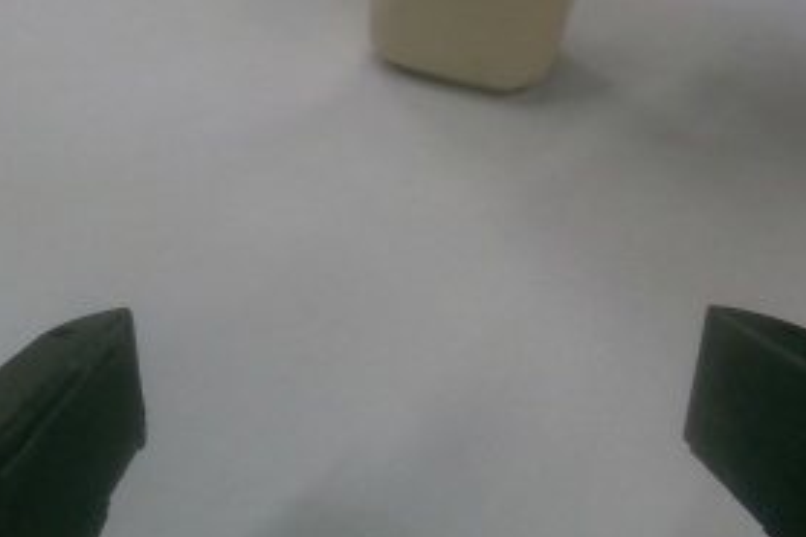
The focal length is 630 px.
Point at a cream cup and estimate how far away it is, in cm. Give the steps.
Position in the image: (476, 15)
Endpoints: (369, 20), (566, 20)
Size in the image = 566 - 369 = 197 px
True size ≈ 8.0 cm
Depth = focal length * true size / size in the image = 630 * 8.0 / 197 = 25.6 cm
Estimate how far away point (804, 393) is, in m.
0.073
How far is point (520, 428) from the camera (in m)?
0.162
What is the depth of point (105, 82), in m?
0.256
